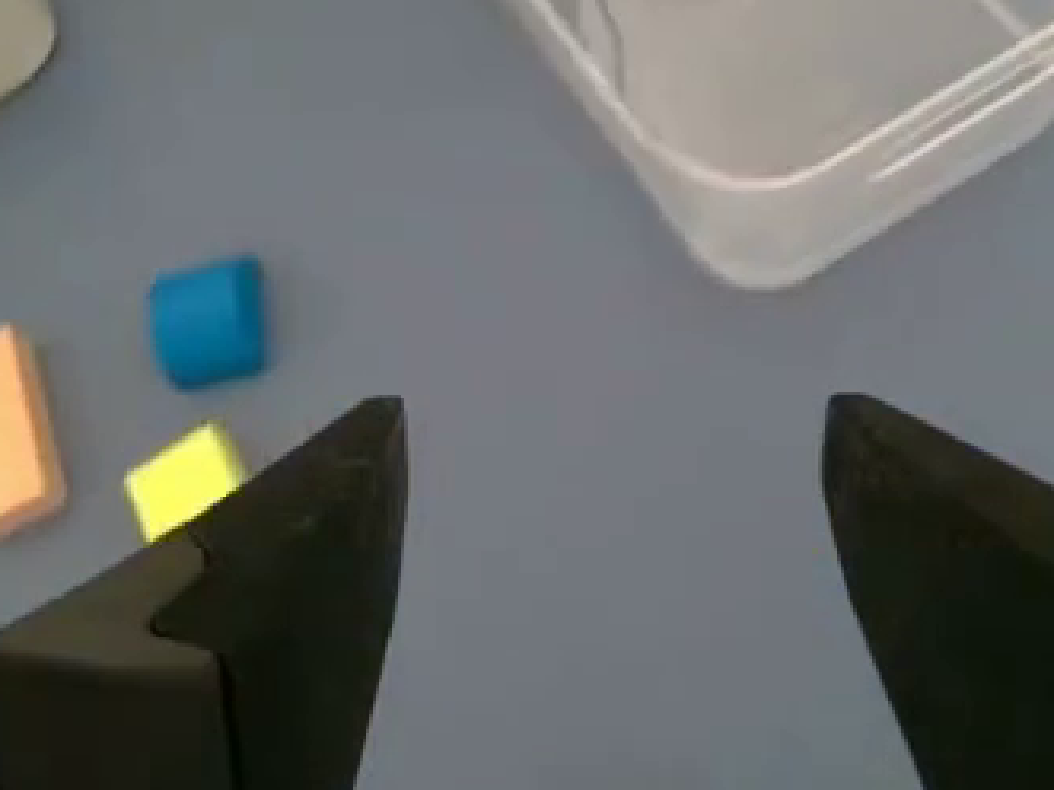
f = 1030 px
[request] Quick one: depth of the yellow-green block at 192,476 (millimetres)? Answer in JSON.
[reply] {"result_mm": 296}
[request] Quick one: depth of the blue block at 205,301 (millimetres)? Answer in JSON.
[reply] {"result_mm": 308}
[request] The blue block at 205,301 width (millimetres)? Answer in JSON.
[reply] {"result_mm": 33}
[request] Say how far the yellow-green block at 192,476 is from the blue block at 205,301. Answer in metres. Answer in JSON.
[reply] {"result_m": 0.051}
